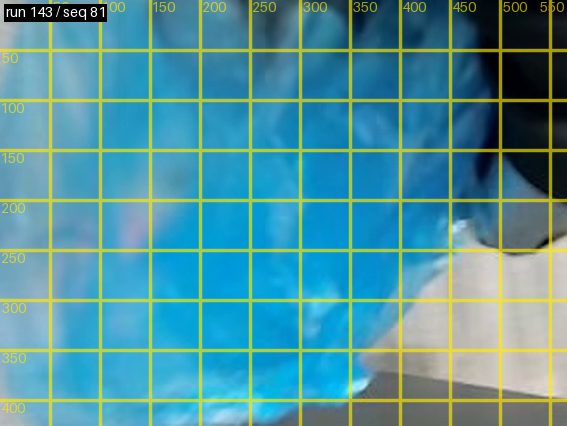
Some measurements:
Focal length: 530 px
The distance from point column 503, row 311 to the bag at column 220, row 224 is 0.72m.
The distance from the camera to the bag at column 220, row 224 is 0.08m.
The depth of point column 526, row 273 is 0.74m.
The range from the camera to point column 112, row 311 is 0.09m.
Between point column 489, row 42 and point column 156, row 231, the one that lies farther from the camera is point column 156, row 231.
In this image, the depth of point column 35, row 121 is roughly 0.09m.
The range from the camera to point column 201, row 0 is 0.08m.
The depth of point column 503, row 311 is 0.72m.
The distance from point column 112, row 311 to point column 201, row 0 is 0.05m.
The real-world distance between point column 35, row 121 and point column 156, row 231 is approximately 0.03m.
